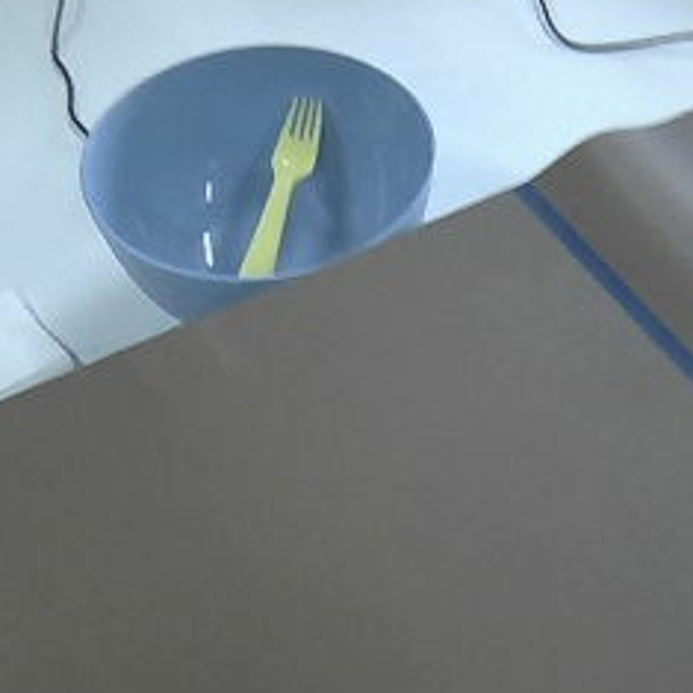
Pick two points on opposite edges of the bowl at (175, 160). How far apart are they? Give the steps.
Actual size: about 19.1 cm
Edges: (102, 225), (413, 98)
Apparent size = sqrt((413 - 102)^2 + (225 - 98)^2) = 336 px
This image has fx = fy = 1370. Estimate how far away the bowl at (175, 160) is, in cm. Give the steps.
Distance from the camera = focal length * actual size / apparent size = 1370 * 19.1 / 336 = 77.9 cm
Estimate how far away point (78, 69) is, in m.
0.962
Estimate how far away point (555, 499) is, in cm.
60.7
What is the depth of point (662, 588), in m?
0.579
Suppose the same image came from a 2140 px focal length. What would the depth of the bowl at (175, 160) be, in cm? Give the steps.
Distance from the camera = focal length * actual size / apparent size = 2140 * 19.1 / 336 = 121.6 cm
